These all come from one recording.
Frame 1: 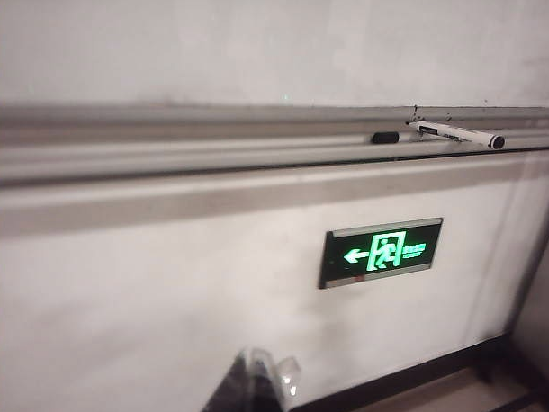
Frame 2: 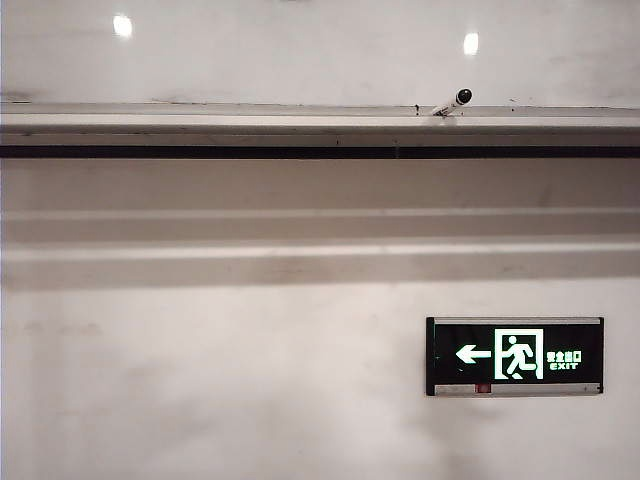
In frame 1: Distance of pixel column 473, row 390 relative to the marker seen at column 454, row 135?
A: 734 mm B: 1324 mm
B: 1324 mm
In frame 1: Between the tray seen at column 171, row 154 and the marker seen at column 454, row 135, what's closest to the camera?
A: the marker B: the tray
B: the tray
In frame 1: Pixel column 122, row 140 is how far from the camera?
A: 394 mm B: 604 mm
A: 394 mm
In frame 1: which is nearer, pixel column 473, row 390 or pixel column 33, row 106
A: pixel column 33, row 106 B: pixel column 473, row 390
A: pixel column 33, row 106
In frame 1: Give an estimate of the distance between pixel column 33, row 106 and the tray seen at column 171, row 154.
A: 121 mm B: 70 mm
A: 121 mm
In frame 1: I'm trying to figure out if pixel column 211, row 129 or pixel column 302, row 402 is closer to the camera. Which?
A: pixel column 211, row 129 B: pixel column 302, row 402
A: pixel column 211, row 129
